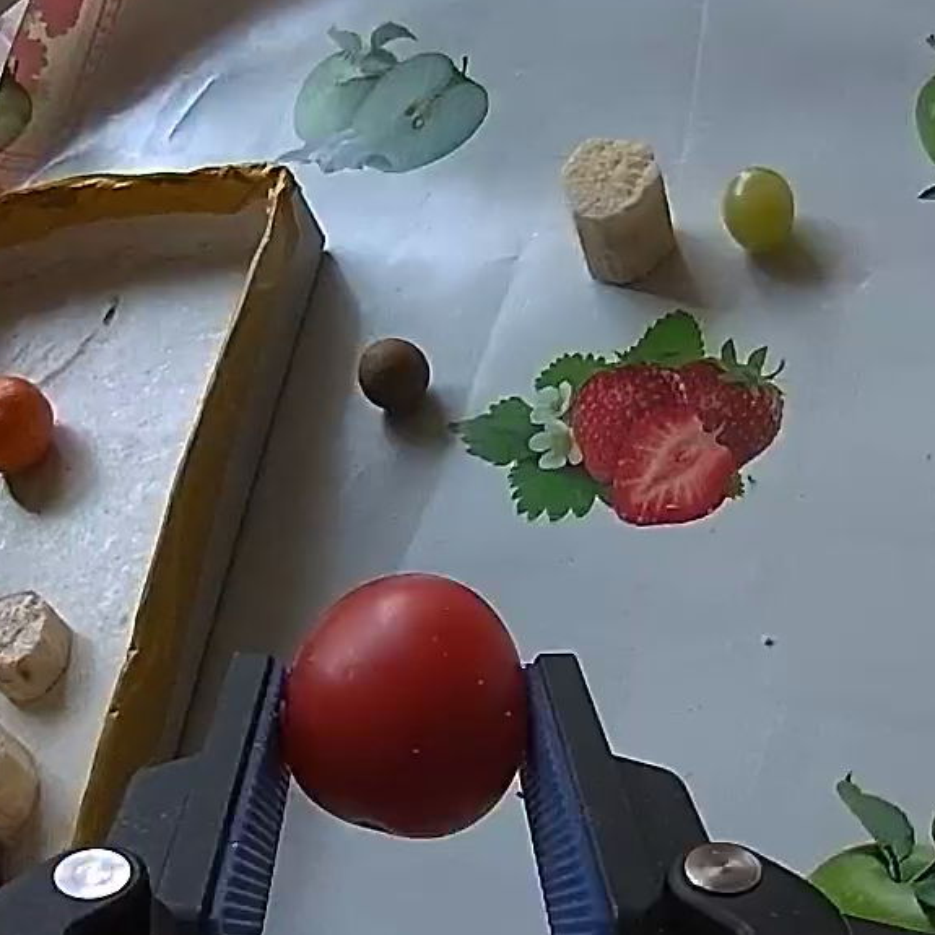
<question>If this photo were mirrored horizontally, would the brown longan appear to the left or right of the green grape at pixel (758, 208)?</question>
<answer>right</answer>
<question>A rangefinder aimed at the brown longan accidentally measured the red tomato at pixel (408, 706) instead. Is the resulting reading for the brown longan too low or too high?</question>
<answer>too low</answer>
<question>From the camera's view, which of right or left makes the statement 'the brown longan lies to the ___ of the green grape at pixel (758, 208)' untrue?</question>
<answer>right</answer>
<question>Would it be correct to say the red tomato at pixel (408, 706) sits farther from the lens than the brown longan?</question>
<answer>no</answer>
<question>To centre the tray at pixel (283, 298), which direction would be counterproductive to pan, right or left?</question>
<answer>right</answer>
<question>If the robot collected items in top-down order as shown in the photo, which of the green grape at pixel (758, 208) or the brown longan would be collected earlier?</question>
<answer>the green grape</answer>
